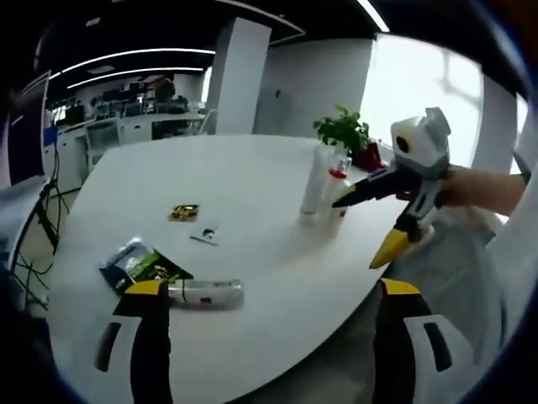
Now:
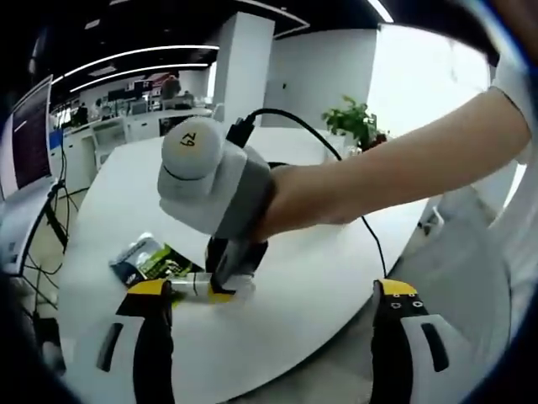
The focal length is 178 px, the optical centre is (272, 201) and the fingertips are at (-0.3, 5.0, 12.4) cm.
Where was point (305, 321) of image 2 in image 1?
[297, 327]
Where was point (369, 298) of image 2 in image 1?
[360, 305]
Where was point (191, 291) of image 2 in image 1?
[180, 298]
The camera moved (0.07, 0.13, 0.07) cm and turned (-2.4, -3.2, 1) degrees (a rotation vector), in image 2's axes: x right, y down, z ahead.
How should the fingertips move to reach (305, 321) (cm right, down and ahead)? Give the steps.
Same point in image 1: (297, 327)
Lens distortion: too large to triangulate
Depth by eye ≈ 20.1 cm
Right of the camera ≈ 4.5 cm
Down from the camera ≈ 16.4 cm
Offset = (right, down, depth) - fingertips = (4.5, 16.4, 20.1) - (-0.3, 5.0, 12.4) = (4.8, 11.4, 7.7) cm
Between the fingers? no
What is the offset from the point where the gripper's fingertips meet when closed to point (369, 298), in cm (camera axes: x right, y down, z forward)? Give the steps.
Same point in image 1: (360, 305)
Lens distortion: too large to triangulate
Depth by eye ≈ 23.3 cm
Right of the camera ≈ 16.1 cm
Down from the camera ≈ 16.0 cm
Offset = (right, down, depth) - fingertips = (16.1, 16.0, 23.3) - (-0.3, 5.0, 12.4) = (16.4, 11.0, 10.9) cm
Between the fingers? no
